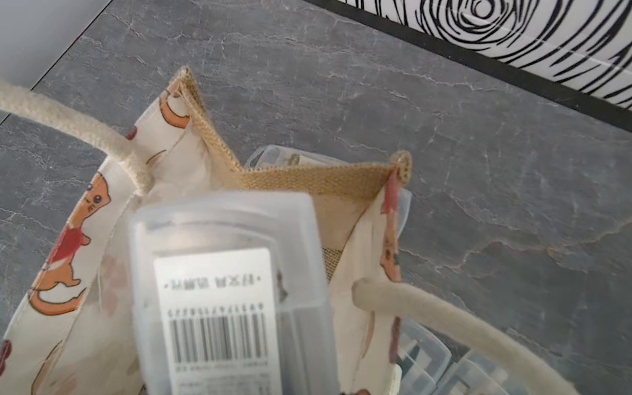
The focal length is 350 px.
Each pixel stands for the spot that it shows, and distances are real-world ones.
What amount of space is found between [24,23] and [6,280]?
30.3 centimetres

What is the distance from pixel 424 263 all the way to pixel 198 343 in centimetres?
24.5

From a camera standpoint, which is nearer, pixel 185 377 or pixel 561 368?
pixel 185 377

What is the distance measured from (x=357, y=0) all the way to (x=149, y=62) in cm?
23.9

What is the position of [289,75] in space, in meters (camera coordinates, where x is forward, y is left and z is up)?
(0.357, 0.029, 0.114)

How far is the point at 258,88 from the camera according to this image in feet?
1.16

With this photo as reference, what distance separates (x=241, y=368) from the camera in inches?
2.71

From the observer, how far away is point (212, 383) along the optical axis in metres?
0.07

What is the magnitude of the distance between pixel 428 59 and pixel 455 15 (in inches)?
2.10

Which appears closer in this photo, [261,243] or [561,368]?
[261,243]

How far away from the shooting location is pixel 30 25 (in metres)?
0.39

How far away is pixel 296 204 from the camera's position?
2.82 inches

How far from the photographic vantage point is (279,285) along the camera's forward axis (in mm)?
70

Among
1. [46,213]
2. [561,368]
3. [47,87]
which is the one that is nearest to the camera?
[561,368]

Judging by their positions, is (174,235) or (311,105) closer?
(174,235)

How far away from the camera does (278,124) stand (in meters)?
0.34

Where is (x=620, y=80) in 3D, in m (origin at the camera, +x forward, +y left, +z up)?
(0.350, -0.246, 0.089)

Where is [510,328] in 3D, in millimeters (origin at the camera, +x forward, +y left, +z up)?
(272, -133, -87)

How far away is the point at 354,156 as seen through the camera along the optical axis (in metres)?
0.32

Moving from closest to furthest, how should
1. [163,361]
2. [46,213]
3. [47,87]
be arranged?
[163,361]
[46,213]
[47,87]

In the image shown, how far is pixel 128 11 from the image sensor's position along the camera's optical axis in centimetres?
39.8

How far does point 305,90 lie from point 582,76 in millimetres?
241
